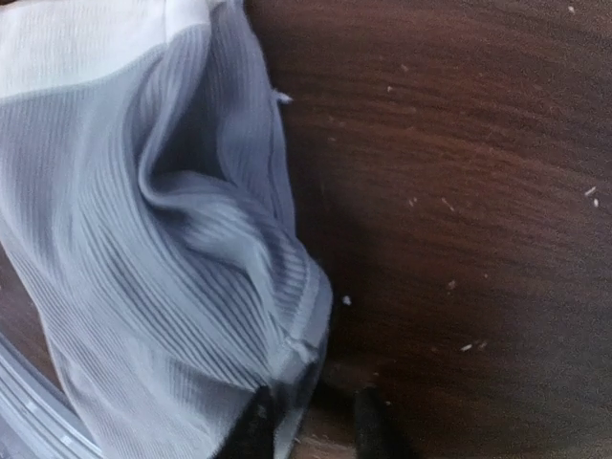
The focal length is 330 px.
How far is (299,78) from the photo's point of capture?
9.0 cm

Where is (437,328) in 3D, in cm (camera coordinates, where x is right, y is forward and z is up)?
(3.7, 8.7, -3.0)

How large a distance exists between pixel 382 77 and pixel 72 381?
0.197 meters

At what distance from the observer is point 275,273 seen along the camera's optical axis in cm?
8.1

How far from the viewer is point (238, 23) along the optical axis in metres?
0.089

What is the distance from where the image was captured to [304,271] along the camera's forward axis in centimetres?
8.2

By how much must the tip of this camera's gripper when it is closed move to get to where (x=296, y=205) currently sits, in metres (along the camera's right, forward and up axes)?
(-0.006, 0.002, 0.061)

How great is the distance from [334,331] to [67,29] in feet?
0.579

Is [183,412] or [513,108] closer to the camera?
[513,108]

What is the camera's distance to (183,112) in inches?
3.28

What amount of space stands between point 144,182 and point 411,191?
7.3 cm

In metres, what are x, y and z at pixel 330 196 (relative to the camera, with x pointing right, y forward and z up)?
(0.006, 0.091, 0.009)

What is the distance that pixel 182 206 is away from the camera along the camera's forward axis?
81 millimetres

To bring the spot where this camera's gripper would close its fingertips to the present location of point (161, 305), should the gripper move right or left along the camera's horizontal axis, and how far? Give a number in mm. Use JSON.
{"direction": "left", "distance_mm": 46}

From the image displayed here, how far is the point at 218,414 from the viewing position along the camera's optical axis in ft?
0.315

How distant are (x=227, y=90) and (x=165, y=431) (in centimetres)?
13.9

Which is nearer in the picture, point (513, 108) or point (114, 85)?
point (513, 108)

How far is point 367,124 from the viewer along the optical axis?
8.6 cm

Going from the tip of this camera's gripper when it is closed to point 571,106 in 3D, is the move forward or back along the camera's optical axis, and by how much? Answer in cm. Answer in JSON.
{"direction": "back", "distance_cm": 2.3}

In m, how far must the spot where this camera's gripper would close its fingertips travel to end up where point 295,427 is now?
0.018

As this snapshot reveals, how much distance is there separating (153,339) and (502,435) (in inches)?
4.89

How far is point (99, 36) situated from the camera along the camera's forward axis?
0.103 metres

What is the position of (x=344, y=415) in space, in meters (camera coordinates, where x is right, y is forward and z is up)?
(0.012, 0.098, -0.065)

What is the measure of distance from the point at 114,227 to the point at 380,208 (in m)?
0.079
